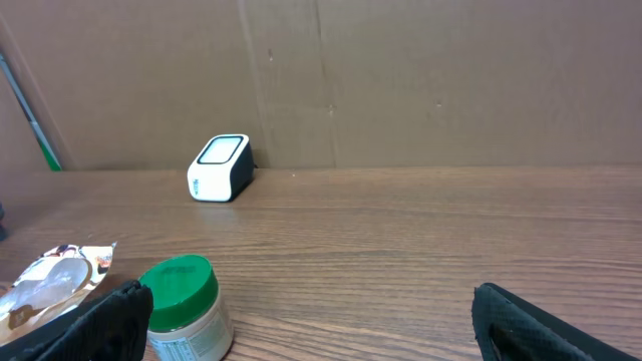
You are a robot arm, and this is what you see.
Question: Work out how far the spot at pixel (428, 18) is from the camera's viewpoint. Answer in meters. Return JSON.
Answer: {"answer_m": 0.506}

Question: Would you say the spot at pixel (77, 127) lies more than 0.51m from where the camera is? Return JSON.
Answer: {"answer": true}

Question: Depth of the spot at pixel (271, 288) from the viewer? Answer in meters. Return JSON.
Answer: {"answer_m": 0.370}

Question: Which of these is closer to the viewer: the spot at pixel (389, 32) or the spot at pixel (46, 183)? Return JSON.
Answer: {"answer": "spot at pixel (389, 32)"}

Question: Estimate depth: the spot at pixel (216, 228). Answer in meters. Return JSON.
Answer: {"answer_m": 0.506}

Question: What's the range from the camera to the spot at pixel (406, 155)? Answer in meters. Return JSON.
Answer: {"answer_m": 0.613}

